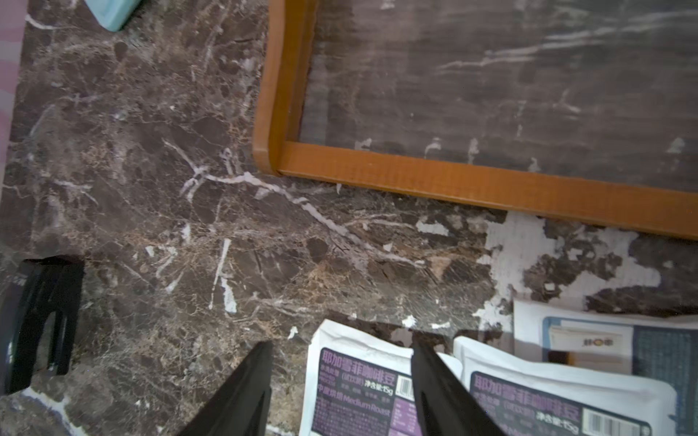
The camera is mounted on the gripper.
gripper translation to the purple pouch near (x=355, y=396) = right by 0.009 m, down by 0.083 m, forward by 0.031 m
